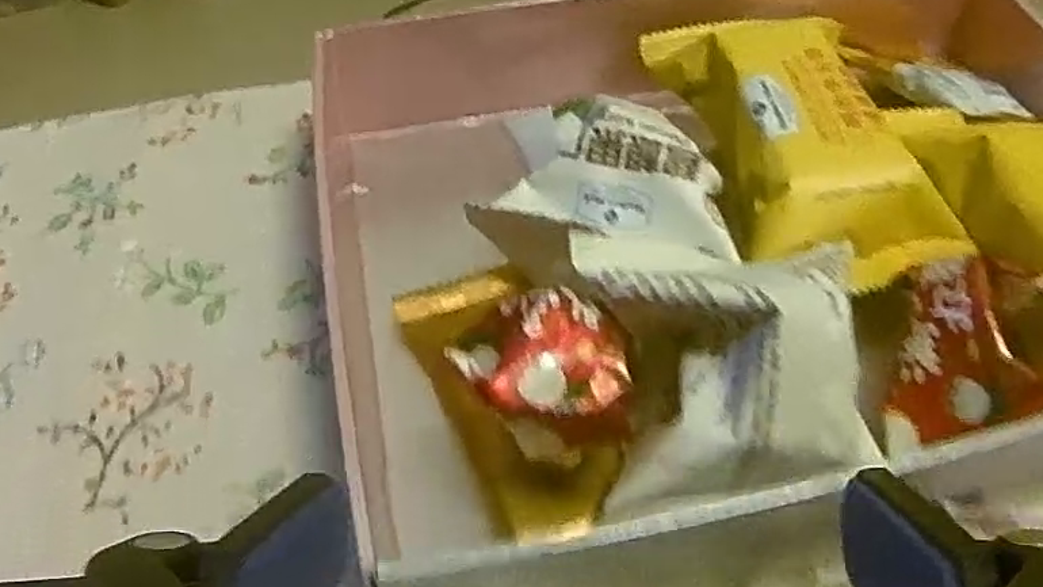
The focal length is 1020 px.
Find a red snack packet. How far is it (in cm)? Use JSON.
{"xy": [546, 365], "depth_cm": 22.2}
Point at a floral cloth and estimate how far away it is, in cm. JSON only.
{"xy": [27, 347], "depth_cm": 28.4}
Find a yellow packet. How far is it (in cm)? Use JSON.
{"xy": [810, 157], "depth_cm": 28.2}
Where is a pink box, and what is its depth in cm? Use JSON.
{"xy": [419, 102], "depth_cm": 34.7}
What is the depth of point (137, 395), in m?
0.27
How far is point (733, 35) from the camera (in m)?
0.32
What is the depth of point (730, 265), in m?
0.24
